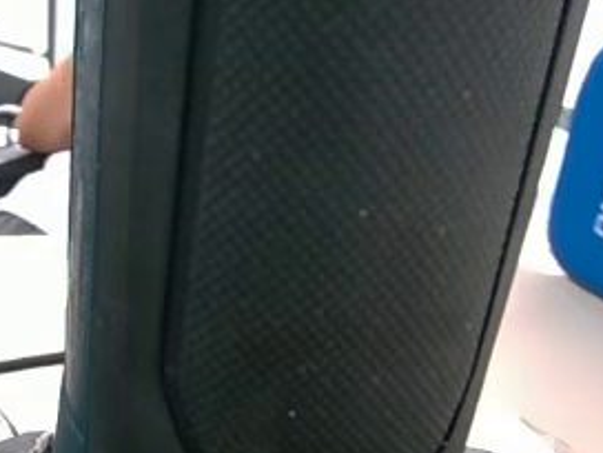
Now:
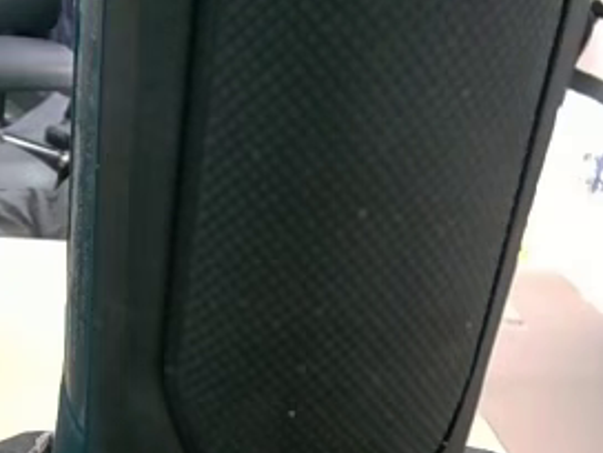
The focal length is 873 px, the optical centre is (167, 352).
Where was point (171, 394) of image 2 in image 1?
on the gripper
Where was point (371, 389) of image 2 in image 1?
on the gripper
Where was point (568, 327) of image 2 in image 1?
hidden
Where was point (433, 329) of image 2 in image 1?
on the gripper
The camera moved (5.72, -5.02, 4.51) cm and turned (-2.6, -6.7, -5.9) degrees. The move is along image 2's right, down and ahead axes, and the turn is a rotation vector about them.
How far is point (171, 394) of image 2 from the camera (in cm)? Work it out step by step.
In image 1: it moves with the camera, so can't triangulate
Depth by eye ≈ 6.1 cm
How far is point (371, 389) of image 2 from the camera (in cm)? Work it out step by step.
In image 1: it moves with the camera, so can't triangulate
Depth by eye ≈ 6.0 cm
